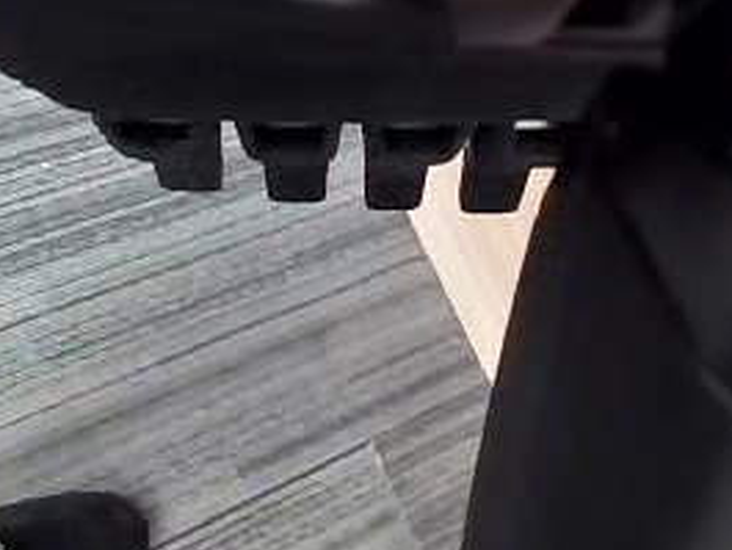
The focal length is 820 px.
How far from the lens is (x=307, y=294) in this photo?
25.05 inches

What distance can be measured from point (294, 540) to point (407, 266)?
0.230 metres

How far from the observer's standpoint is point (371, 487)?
0.616 m

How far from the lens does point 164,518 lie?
0.566m

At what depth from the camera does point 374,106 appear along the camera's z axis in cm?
7.0

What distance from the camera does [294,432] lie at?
23.92 inches

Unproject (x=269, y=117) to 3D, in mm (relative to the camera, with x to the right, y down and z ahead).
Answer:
(-9, -14, 75)

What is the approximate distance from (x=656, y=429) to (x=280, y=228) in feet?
1.983

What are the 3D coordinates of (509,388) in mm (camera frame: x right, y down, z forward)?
(11, 9, 62)

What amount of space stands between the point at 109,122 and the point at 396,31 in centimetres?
4.8

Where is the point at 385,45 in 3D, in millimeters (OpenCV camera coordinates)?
(1, -16, 57)

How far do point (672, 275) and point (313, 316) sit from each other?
593 mm

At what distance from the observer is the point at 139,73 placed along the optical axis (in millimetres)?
65

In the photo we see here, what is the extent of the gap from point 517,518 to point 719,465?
0.69 inches

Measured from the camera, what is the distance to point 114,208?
606 millimetres

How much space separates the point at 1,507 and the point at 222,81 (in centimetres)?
54.9

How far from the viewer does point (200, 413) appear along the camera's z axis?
0.590 meters

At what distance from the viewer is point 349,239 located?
65.8 cm
